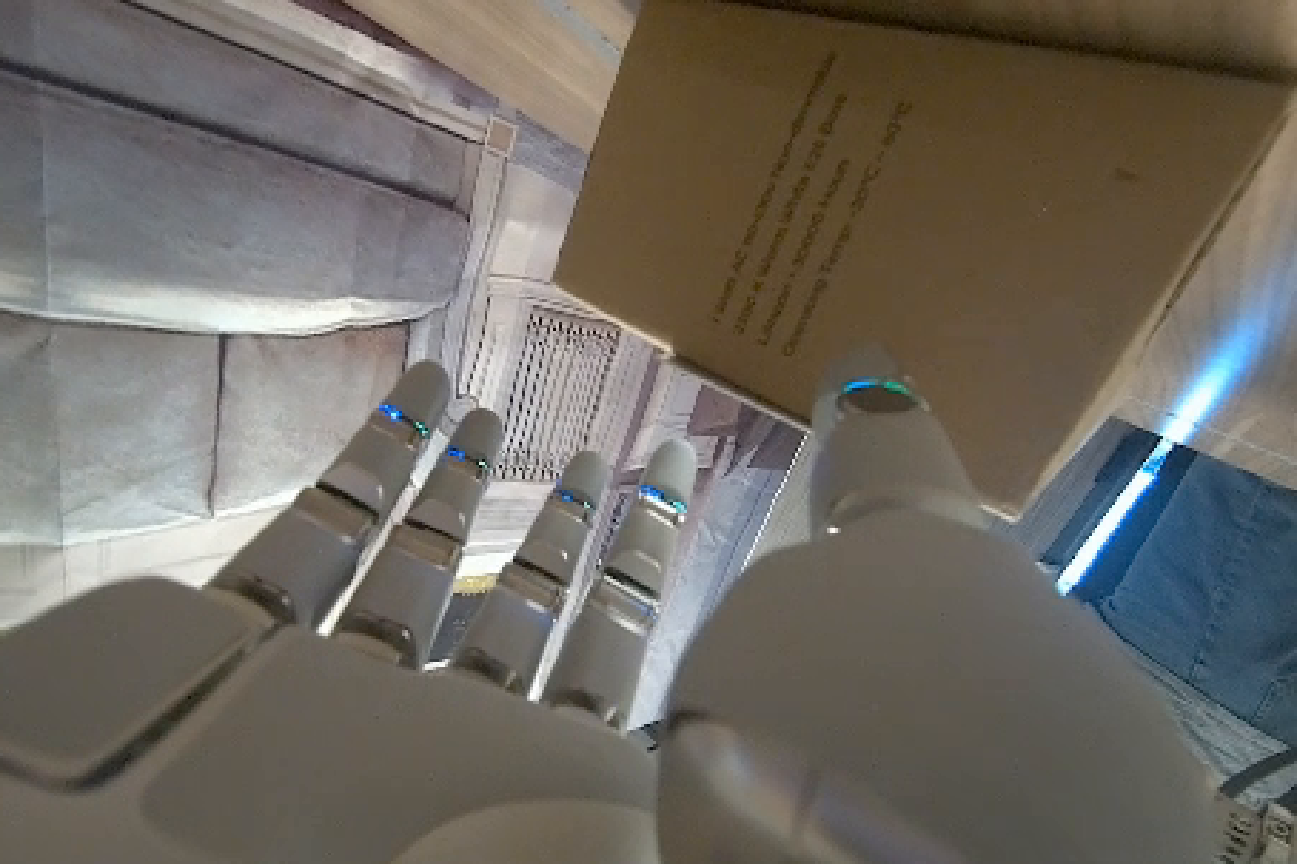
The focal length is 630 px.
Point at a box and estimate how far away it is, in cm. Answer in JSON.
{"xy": [916, 235], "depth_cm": 14.9}
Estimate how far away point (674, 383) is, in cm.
86.9
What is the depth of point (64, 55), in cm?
35.4
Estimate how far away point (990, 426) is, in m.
0.143
